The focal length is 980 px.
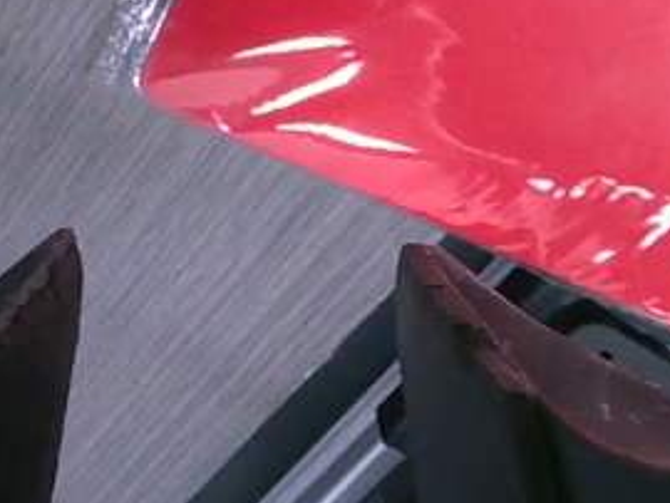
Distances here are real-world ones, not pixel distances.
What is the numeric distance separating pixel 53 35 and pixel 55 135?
0.079 ft

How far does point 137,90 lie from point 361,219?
0.065 m

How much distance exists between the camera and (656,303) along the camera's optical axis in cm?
25.5

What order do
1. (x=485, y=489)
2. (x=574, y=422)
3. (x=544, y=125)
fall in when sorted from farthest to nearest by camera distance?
(x=544, y=125) → (x=485, y=489) → (x=574, y=422)

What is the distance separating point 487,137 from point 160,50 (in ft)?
0.248

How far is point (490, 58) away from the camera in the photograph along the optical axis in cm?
21.1

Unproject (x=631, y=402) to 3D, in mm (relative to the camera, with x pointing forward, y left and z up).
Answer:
(90, -26, -13)

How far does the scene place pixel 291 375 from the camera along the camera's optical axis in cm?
26.8

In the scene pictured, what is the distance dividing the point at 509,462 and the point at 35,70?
0.146 m

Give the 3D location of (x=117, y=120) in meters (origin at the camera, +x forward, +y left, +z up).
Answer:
(0.212, 0.048, 0.029)

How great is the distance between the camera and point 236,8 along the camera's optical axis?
19.9cm

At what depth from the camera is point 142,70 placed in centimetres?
20.6

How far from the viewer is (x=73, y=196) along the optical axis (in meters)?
0.222

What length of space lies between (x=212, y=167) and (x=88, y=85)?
3.5cm

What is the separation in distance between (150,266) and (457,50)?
3.55 inches

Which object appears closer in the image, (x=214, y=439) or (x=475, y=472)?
(x=475, y=472)

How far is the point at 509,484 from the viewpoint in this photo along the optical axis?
94 millimetres

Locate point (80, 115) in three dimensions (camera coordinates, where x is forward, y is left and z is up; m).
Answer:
(0.210, 0.056, 0.030)

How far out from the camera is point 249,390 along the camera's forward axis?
26.8 cm

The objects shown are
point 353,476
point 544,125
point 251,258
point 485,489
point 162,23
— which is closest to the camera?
point 485,489

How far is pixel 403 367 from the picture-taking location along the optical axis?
0.149 metres

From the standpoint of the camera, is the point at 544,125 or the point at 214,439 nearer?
the point at 544,125
